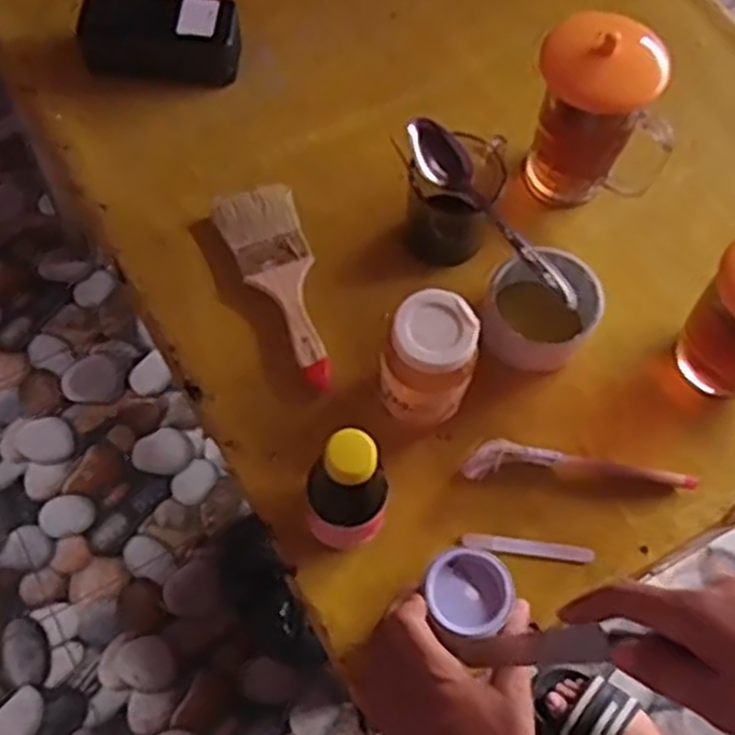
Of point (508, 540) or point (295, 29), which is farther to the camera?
point (295, 29)

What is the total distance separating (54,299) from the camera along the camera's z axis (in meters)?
1.434

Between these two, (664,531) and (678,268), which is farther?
(678,268)

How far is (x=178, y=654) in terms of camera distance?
4.007 ft

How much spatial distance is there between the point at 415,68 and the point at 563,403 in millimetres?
340

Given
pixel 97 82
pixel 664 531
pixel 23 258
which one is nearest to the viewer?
pixel 664 531

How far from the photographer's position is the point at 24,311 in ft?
4.663

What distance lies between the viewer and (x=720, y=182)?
0.722 metres

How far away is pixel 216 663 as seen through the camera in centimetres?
121.5

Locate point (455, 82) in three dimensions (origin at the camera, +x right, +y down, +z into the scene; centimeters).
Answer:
(7.8, -25.4, 75.8)

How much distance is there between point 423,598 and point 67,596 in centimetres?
90.6

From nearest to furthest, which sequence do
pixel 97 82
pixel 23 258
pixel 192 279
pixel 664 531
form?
pixel 664 531, pixel 192 279, pixel 97 82, pixel 23 258

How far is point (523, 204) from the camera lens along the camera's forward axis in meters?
0.707

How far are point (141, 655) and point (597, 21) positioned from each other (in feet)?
3.416

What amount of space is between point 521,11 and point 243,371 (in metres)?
0.428

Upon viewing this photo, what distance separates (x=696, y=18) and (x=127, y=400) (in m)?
0.984

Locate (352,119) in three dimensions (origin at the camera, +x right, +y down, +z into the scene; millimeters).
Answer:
(-13, -217, 739)

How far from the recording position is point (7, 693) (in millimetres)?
1185

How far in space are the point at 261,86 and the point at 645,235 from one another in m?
0.351

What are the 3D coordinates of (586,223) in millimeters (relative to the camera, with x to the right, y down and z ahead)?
(179, -117, 695)

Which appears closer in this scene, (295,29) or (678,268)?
(678,268)

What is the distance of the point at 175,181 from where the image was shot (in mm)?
695

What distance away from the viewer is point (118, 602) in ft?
4.103
